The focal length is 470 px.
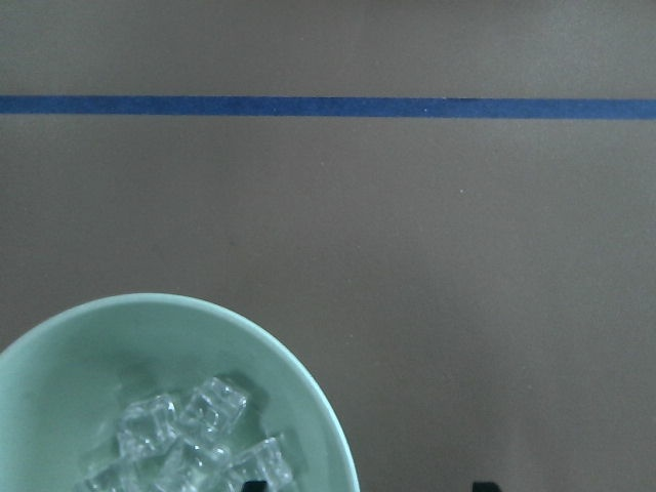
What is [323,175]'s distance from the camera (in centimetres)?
21.6

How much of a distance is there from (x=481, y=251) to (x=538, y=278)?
0.026 metres

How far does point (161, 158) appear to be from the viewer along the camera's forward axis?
225 mm

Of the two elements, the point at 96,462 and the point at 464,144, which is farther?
the point at 464,144

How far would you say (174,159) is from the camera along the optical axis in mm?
224

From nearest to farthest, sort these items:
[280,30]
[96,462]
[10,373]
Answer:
[10,373], [96,462], [280,30]

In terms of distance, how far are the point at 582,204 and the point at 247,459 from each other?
0.175m

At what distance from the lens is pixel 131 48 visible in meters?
0.239

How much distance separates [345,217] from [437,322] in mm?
60

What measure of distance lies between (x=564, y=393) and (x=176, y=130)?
0.206 metres

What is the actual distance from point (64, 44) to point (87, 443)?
195 mm

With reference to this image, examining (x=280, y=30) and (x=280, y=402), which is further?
(x=280, y=30)

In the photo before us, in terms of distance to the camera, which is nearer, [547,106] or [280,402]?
[280,402]

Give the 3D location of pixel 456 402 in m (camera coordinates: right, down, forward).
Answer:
(0.051, 0.064, 0.191)

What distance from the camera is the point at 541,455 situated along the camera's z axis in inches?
7.27

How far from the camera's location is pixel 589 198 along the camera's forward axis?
0.671ft

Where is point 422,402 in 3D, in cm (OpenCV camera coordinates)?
(3.8, 6.4, 19.2)

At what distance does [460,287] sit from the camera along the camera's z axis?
0.658 feet

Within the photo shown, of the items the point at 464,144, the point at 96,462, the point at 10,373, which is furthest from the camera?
the point at 464,144

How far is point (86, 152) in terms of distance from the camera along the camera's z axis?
229 mm

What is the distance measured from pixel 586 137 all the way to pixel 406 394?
138 mm

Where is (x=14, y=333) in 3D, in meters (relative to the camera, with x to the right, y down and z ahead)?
(-0.141, 0.040, 0.212)

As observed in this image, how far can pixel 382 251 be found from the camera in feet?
0.678
